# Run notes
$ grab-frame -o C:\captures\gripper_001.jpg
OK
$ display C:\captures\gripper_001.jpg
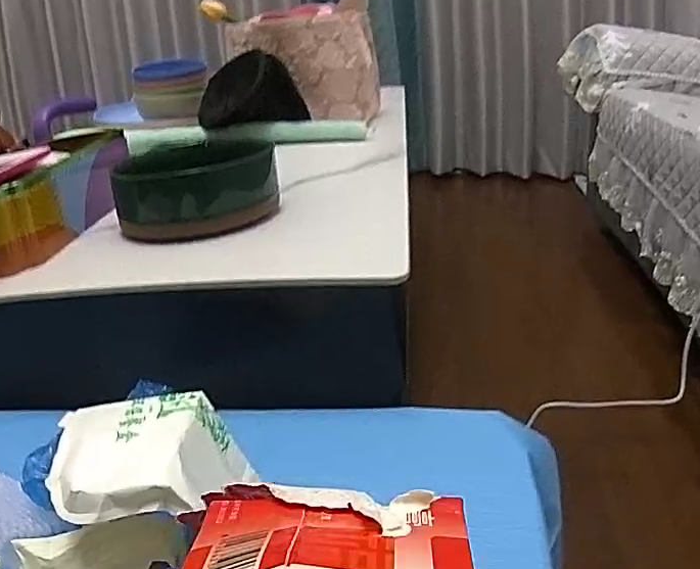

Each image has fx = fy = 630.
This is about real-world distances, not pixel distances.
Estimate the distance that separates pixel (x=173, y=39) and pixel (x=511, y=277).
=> about 150.1 centimetres
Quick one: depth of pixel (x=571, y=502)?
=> about 76.7 centimetres
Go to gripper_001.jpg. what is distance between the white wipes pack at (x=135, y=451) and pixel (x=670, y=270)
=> about 111.3 centimetres
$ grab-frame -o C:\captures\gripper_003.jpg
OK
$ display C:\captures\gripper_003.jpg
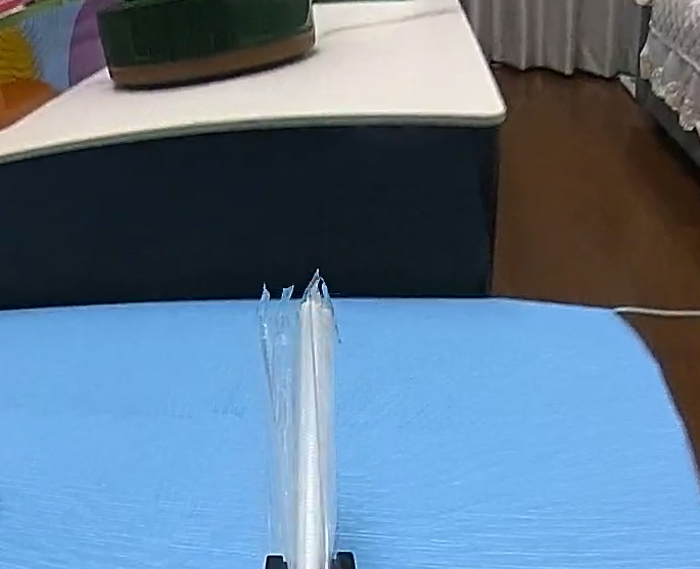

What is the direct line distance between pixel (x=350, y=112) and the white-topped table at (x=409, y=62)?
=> about 11.2 centimetres
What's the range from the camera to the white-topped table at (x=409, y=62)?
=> about 37.6 centimetres
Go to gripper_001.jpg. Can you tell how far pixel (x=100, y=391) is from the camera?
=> about 45.5 centimetres
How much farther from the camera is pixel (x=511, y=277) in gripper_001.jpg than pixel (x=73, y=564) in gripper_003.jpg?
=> 124.0 centimetres
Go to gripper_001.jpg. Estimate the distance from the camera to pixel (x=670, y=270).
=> about 111.7 centimetres
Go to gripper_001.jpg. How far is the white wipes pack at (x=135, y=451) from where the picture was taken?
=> about 28.6 centimetres
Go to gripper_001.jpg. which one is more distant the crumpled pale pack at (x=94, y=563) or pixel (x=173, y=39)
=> pixel (x=173, y=39)
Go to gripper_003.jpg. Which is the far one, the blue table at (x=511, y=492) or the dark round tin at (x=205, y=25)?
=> the dark round tin
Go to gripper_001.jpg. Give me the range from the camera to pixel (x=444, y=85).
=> about 213.3 centimetres
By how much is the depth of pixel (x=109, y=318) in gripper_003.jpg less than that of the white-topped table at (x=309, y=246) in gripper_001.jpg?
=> 12.8 centimetres
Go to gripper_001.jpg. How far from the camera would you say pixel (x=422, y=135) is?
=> about 220.8 centimetres
